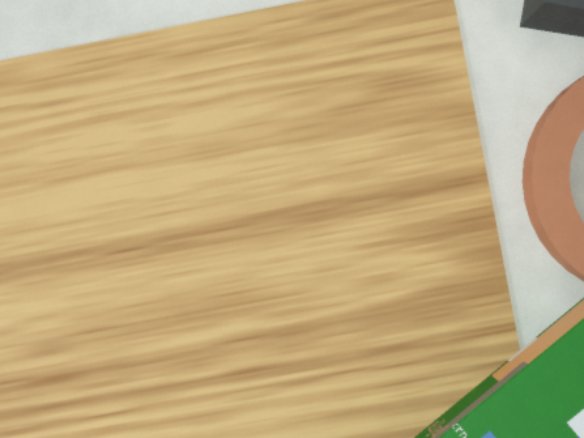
> how far away is the spot at (133, 136) from the spot at (582, 71)
Measure in centimeters.
21.2 cm
> What's the depth to the spot at (463, 275) (centimeters)?
55.2 cm
> How far into the scene is the spot at (212, 140), counting from the camera (centimeters)?
55.5 cm
> how far the spot at (22, 343) from the spot at (212, 140)
Measure in centimeters.
13.2 cm
> the depth at the spot at (22, 343) (centimeters)?
55.5 cm
> Next, the distance between the spot at (167, 190) and the spot at (463, 275). Measure in centimeters.
14.4 cm
> Could you estimate how far the spot at (582, 71) is from the camera (centimeters)?
55.5 cm
> Find the depth of the spot at (555, 377). Measure in centimeters.
51.3 cm
